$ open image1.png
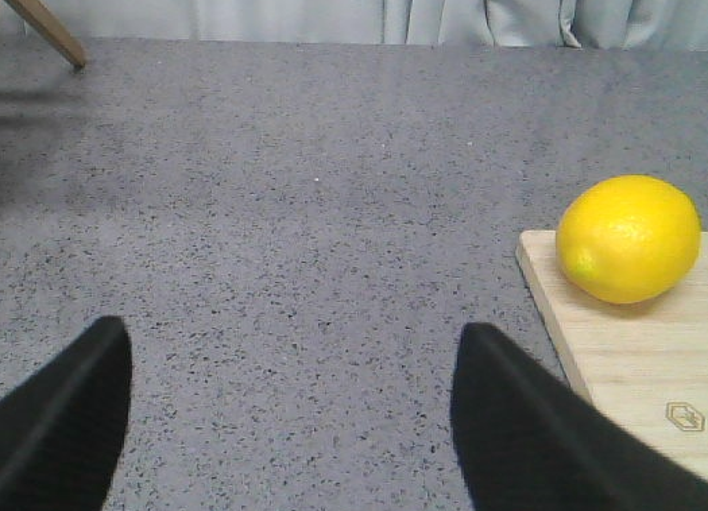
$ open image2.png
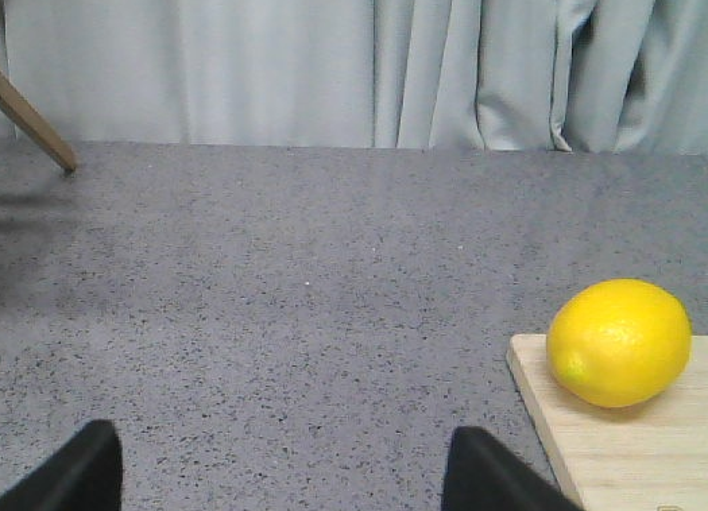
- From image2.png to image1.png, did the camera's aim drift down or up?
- Down.
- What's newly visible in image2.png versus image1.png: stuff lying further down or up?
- Up.
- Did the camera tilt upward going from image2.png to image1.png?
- No.
